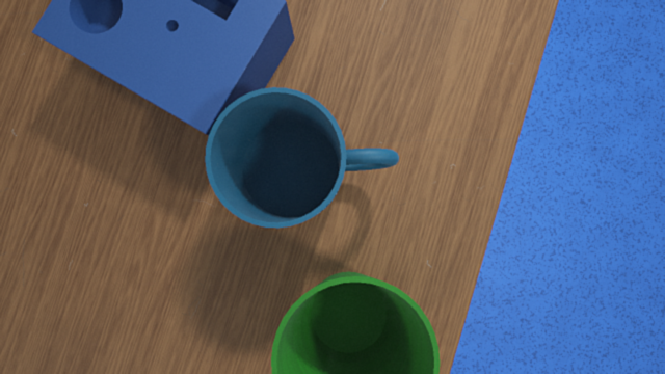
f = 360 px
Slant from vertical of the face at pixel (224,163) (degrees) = 0
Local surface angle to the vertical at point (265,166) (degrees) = 90
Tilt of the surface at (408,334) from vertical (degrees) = 9
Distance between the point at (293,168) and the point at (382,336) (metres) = 0.15
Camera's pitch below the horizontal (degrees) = 87
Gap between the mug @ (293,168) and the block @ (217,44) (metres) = 0.01
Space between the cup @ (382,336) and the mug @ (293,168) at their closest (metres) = 0.04
